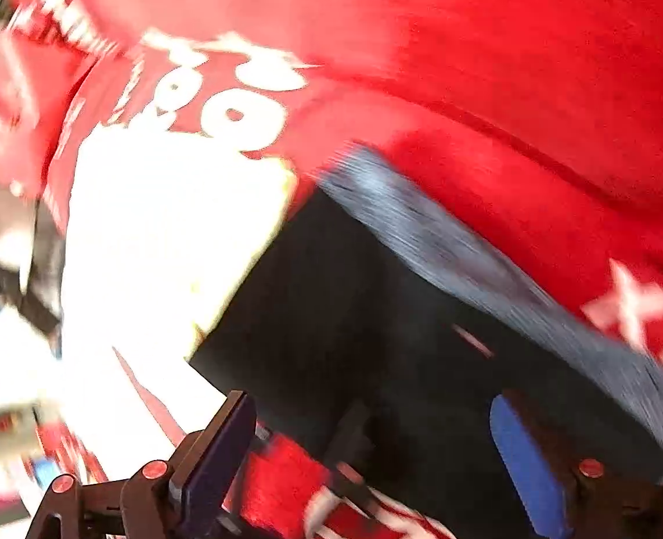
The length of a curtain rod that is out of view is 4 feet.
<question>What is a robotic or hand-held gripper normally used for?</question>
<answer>It is normally used to grasp and move objects.</answer>
<question>Which one is closer up, the spot at (410, 324) or point (158, 215)?</question>
<answer>The spot at (410, 324).</answer>
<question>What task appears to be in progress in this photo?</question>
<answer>Handling fabric items</answer>
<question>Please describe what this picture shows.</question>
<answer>A blurry, tilted view shows a black piece of fabric with a grey band lying on red fabric with white designs, with dark gripper fingers at the lower edge and a brightly lit white area on the left.</answer>
<question>How far is the spot at (410, 324) located from point (153, 527)?</question>
<answer>187 mm.</answer>
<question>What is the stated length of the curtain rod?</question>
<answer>4 feet</answer>
